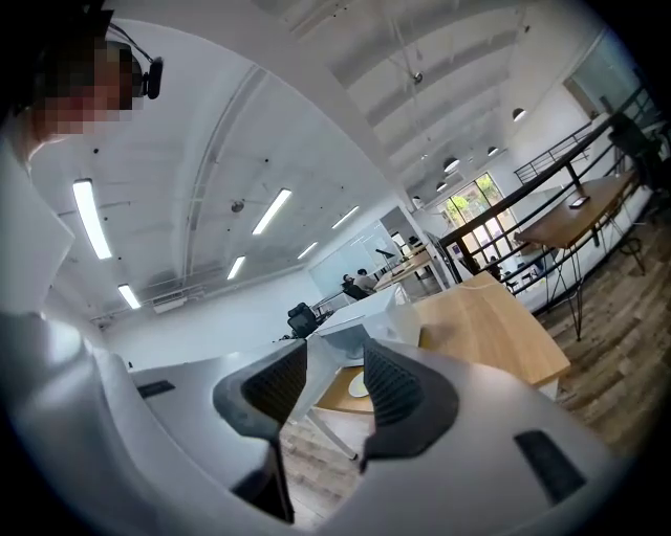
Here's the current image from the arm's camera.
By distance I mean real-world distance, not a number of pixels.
Q: Find the distance between the spot at column 345, row 200 and the spot at column 192, row 287.
A: 5.66 m
Q: How long would a straight line from the spot at column 399, row 142 to the spot at column 328, row 405 be?
A: 5.03 m
Q: What's the distance to the spot at column 192, row 287 from the camera position?
A: 3.62 m
Q: need distance the spot at column 446, row 329 to the spot at column 362, row 119
A: 1.51 m
Q: How much distance separates the camera from the spot at column 209, row 308?
A: 4.22 m
